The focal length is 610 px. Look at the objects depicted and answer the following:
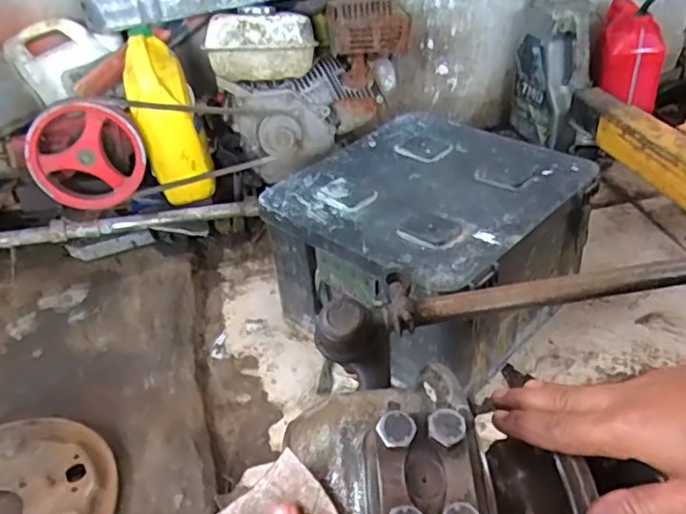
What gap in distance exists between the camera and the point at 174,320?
3.192 feet

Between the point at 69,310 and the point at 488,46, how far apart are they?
3.348 feet

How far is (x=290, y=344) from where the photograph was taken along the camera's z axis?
944 mm

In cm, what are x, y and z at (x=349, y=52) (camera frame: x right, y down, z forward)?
(1.1, -34.0, 100.6)

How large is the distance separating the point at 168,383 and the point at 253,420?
0.136 meters

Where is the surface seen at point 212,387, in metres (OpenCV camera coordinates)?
(-0.191, 0.191, 0.886)

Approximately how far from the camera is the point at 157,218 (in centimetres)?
105.3

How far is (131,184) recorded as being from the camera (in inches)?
39.83

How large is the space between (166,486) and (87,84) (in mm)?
709

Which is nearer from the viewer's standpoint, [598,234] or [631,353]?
[631,353]

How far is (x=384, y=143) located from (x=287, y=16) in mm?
269

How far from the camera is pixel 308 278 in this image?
0.880m

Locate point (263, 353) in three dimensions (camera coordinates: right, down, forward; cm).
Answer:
(-12.3, 14.9, 93.5)

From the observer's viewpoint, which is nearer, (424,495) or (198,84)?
(424,495)

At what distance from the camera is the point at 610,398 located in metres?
0.330

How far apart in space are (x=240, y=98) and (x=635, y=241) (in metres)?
0.736

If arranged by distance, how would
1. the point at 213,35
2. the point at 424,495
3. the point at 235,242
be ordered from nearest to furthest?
the point at 424,495 < the point at 213,35 < the point at 235,242

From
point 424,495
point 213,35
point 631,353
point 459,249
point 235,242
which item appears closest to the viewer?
point 424,495

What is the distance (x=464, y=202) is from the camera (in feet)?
2.714

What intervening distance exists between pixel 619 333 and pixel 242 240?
0.677m

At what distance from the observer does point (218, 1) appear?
1.052 m

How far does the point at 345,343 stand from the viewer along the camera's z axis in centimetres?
47.7

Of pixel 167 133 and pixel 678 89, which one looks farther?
pixel 678 89
